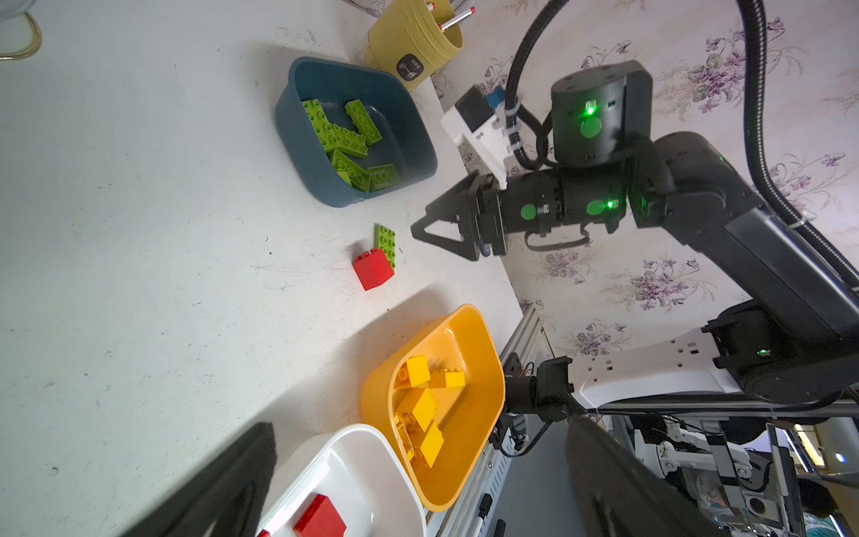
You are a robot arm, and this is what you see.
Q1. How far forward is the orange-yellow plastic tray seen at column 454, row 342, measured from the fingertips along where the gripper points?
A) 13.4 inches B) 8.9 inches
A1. A)

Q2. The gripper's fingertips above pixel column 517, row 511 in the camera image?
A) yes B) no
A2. A)

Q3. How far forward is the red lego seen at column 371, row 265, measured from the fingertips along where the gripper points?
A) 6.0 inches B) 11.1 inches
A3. B)

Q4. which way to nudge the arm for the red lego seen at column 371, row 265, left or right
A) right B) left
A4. B)

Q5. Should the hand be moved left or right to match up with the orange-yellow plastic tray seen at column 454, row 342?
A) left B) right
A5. B)

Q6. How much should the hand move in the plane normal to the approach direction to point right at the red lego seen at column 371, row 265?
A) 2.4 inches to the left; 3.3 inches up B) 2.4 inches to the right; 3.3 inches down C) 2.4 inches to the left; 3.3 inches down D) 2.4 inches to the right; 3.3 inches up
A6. C)

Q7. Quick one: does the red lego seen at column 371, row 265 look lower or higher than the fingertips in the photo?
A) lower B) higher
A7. B)

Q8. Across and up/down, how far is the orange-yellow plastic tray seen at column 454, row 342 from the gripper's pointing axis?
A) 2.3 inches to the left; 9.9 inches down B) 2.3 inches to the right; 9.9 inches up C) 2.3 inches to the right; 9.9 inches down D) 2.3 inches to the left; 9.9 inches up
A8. C)

